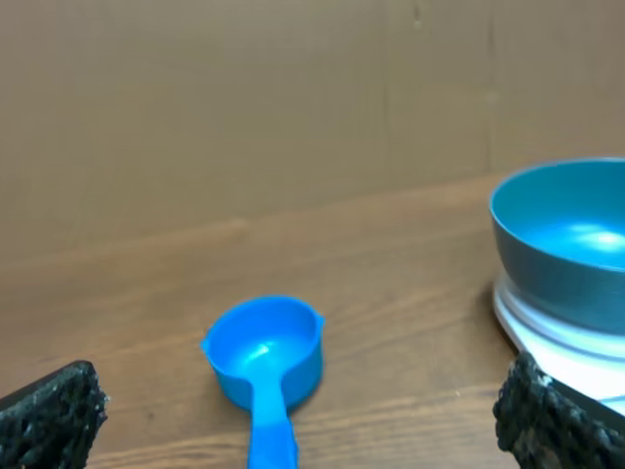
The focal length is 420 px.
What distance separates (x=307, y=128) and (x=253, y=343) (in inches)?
13.23

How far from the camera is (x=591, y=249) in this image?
0.356 metres

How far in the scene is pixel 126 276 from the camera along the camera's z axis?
52.5 cm

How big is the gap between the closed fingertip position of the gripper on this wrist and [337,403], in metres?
0.230

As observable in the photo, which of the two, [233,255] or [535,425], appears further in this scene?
[233,255]

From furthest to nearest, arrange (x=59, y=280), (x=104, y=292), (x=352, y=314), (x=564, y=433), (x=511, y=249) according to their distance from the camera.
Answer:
(x=59, y=280), (x=104, y=292), (x=352, y=314), (x=511, y=249), (x=564, y=433)

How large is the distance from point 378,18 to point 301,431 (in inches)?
19.19

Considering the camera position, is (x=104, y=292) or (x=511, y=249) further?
(x=104, y=292)

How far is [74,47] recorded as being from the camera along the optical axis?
0.520 metres

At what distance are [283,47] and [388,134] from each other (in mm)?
187

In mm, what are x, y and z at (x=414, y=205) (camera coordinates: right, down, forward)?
(139, -40, 578)

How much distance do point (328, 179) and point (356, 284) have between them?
23.3cm

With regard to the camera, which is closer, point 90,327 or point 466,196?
point 90,327

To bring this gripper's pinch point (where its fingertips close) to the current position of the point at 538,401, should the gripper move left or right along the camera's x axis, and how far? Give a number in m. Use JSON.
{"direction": "right", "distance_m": 0.047}

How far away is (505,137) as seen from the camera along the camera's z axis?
621mm

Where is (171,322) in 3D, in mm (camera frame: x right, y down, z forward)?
(-143, 89, 426)

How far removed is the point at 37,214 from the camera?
607mm

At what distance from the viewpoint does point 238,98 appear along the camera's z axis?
563 millimetres

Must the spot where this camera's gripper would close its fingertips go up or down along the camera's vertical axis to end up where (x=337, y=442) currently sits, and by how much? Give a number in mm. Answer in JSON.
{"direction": "down", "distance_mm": 104}

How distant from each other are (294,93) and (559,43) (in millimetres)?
364

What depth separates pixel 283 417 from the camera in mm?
249

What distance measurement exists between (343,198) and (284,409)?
0.420 metres

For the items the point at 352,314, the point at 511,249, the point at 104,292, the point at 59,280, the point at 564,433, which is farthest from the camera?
the point at 59,280

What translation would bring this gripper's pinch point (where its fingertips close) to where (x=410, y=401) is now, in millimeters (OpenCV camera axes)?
(71, 84, 204)

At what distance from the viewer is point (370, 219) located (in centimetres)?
55.9

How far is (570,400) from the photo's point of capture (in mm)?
76

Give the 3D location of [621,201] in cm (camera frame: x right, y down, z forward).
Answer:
(25.8, -2.8, 35.2)
